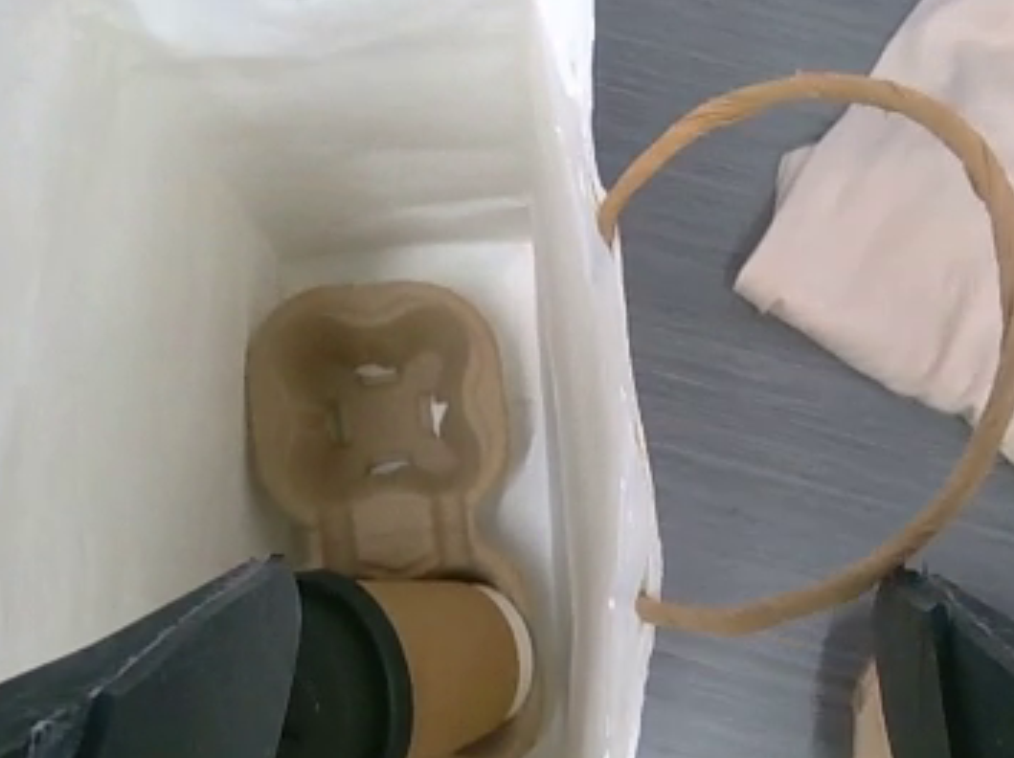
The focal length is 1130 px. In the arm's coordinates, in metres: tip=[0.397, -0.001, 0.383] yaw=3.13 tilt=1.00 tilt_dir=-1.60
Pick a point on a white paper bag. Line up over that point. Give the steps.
White paper bag: at (182, 93)
Where the gripper would land: (580, 590)
Offset right in the image ≈ -0.115 m
Offset up in the image ≈ 0.138 m
Image right, in the arm's axes = (cos(yaw), sin(yaw)) = (cos(3.13), sin(3.13)) = (-1.000, 0.012)
Image up, in the arm's axes = (-sin(yaw), cos(yaw)) = (-0.012, -1.000)
Move = offset right · image right + offset up · image up = -0.115 · (-1.000, 0.012) + 0.138 · (-0.012, -1.000) = (0.113, -0.139) m
New position = tip + move = (0.397, -0.001) + (0.113, -0.139) = (0.510, -0.140) m
Length of the move = √(0.113² + (-0.139)²) = 0.179 m
Lined up before moving (within 0.02 m)? 0.179 ≥ 0.02, so no
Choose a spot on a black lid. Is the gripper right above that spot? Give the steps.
Black lid: at (349, 727)
Where the gripper would land: (580, 590)
Offset right in the image ≈ -0.078 m
Offset up in the image ≈ -0.047 m
Image right, in the arm's axes = (cos(yaw), sin(yaw)) = (cos(3.13), sin(3.13)) = (-1.000, 0.012)
Image up, in the arm's axes = (-sin(yaw), cos(yaw)) = (-0.012, -1.000)
Move = offset right · image right + offset up · image up = -0.078 · (-1.000, 0.012) + (-0.047) · (-0.012, -1.000) = (0.079, 0.046) m
New position = tip + move = (0.397, -0.001) + (0.079, 0.046) = (0.476, 0.045) m
Length of the move = √(0.079² + 0.046²) = 0.091 m
Lined up (within 0.02 m)? 0.091 ≥ 0.02, so no
